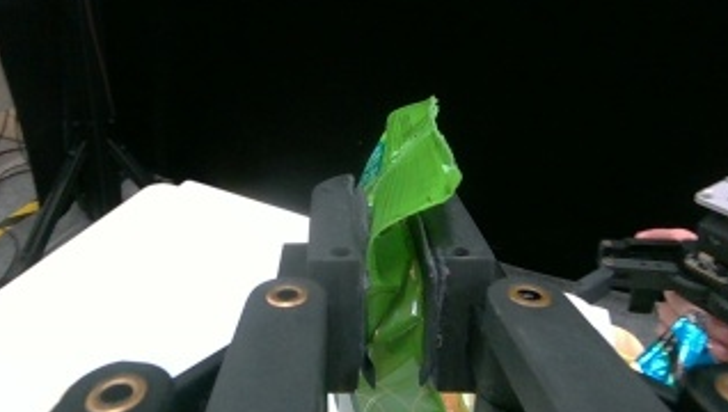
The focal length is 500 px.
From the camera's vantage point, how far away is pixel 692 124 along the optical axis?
43.32 inches

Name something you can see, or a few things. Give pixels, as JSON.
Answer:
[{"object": "crumpled green foil", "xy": [399, 220]}]

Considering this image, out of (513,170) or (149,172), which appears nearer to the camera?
(513,170)

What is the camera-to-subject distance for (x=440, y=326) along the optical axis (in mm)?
81

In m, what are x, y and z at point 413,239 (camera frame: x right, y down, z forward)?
(0.009, 0.006, 0.092)

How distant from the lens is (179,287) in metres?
0.463

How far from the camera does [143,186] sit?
4.855ft

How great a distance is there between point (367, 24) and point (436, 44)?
6.82 inches

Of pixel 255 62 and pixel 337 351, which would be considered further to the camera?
pixel 255 62

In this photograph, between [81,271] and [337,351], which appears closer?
[337,351]

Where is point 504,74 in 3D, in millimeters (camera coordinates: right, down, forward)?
(320, -302, 1146)

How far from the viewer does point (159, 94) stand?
144.2 centimetres

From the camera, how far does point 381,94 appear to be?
1253 mm

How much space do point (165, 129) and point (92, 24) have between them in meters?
0.371

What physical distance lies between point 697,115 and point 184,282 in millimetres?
1109

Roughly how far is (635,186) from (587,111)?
22.0 centimetres

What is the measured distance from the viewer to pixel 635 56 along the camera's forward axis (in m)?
1.062

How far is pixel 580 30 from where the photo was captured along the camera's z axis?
1065mm
